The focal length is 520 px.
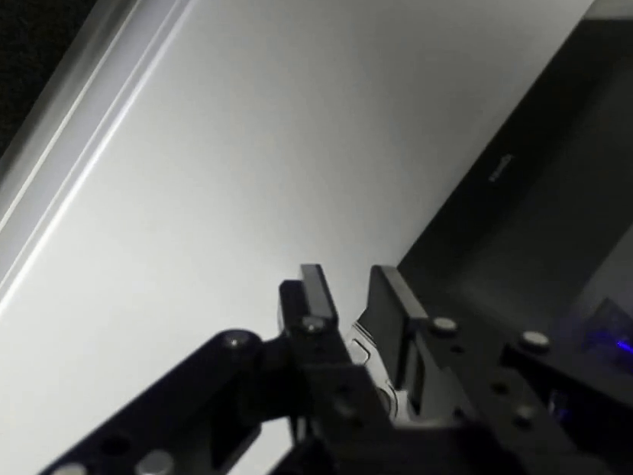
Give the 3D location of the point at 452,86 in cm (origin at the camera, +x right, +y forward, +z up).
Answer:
(11.0, 44.8, 12.4)

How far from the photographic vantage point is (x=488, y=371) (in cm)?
10.8

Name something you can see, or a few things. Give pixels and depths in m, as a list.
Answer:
- counter (193,192): 0.374 m

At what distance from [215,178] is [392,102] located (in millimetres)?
155

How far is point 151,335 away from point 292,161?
176mm

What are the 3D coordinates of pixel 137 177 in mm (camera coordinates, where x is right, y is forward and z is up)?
(-124, 350, 42)

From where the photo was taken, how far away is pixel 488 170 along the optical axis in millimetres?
462

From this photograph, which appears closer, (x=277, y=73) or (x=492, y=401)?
(x=492, y=401)

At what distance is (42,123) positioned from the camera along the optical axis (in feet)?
2.280

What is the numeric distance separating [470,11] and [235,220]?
0.246 m

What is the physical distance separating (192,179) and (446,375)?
0.293 metres

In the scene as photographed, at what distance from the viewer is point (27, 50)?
3.355 ft

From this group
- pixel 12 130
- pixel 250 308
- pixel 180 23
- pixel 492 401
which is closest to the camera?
pixel 492 401

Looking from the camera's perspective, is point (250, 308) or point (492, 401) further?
point (250, 308)

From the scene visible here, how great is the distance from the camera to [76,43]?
853mm

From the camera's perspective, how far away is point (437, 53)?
43.0 centimetres

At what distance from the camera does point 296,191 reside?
0.415 metres

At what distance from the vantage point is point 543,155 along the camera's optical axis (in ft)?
1.428
